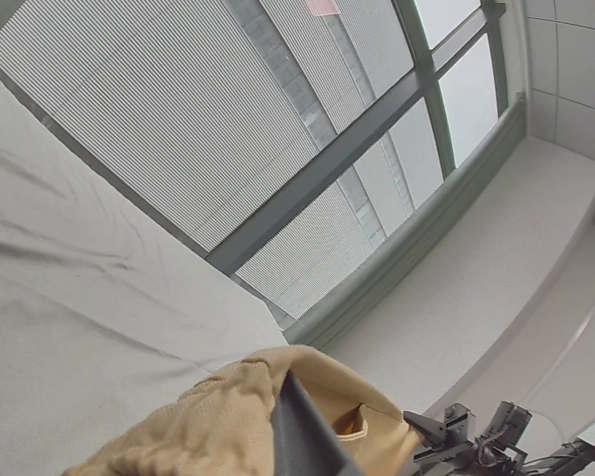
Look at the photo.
How far does the camera sit from the surface at (85, 89)? I need it in cm. A rough figure will do. Leave out the unit.
82
Looking at this photo, would you say the surface at (269, 285) is nearer to the camera than the surface at (126, 87)? Yes or no?
no
Can you see whether the surface at (149, 96) or the surface at (24, 301) is farther from the camera?
surface at (149, 96)
